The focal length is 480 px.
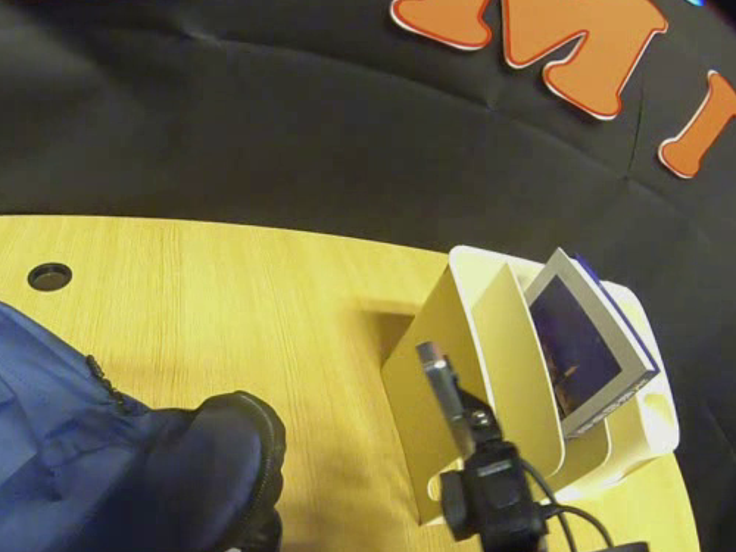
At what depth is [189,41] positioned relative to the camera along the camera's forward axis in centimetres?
44.3

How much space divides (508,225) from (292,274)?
41.4 centimetres

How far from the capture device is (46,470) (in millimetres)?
240

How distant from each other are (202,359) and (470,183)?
1.648 feet

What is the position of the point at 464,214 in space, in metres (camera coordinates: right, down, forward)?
(0.167, -0.120, 0.779)

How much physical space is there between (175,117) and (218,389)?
0.375 meters

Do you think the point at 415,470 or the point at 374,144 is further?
the point at 374,144

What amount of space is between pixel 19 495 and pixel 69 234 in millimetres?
470

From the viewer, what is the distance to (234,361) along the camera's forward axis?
49.0 centimetres

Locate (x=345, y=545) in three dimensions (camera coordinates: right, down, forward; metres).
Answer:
(-0.002, 0.270, 0.365)

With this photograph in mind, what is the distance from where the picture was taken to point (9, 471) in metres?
0.222

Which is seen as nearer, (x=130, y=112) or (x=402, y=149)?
(x=130, y=112)

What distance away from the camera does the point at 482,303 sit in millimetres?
538

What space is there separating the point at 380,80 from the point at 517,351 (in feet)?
1.233

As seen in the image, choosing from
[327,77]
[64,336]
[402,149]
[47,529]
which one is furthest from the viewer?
[402,149]

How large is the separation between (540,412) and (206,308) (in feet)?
1.304

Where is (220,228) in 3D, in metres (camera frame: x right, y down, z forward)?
(-0.216, -0.084, 0.685)

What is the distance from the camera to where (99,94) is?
46.0 centimetres

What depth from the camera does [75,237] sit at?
1.865ft

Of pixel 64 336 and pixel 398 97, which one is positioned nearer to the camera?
pixel 64 336

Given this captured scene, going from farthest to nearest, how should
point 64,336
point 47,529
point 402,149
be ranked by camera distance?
point 402,149
point 64,336
point 47,529

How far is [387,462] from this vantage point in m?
0.461

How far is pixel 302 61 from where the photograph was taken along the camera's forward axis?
501 mm
